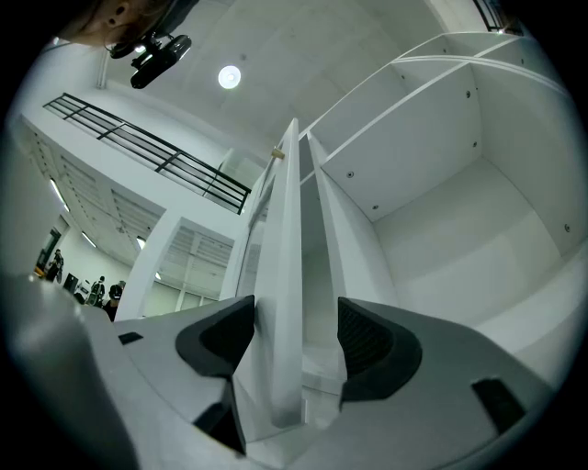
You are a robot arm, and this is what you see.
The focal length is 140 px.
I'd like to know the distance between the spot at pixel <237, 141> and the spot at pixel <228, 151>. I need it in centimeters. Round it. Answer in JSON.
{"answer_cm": 37}
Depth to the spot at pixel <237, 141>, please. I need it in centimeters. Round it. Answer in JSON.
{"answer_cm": 288}
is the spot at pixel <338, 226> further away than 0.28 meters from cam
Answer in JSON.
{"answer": false}
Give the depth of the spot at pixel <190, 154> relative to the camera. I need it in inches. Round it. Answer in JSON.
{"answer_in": 81}
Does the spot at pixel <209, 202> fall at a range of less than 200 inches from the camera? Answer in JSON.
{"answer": true}
